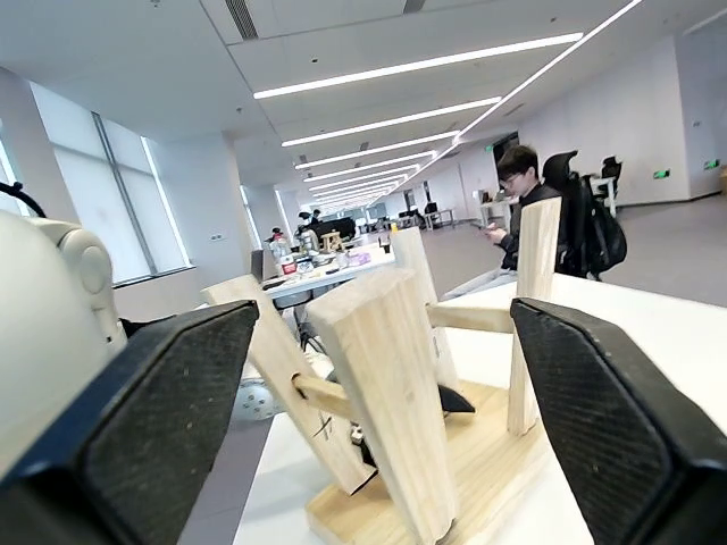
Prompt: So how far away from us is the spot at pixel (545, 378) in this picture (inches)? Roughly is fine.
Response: 3

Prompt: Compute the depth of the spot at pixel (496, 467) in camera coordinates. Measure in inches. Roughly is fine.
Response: 12

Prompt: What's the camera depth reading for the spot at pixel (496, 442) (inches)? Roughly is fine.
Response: 13

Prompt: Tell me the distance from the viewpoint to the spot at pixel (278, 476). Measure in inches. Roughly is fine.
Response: 16

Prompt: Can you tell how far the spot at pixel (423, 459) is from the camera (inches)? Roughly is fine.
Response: 8

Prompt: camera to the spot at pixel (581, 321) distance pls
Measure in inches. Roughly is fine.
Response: 3

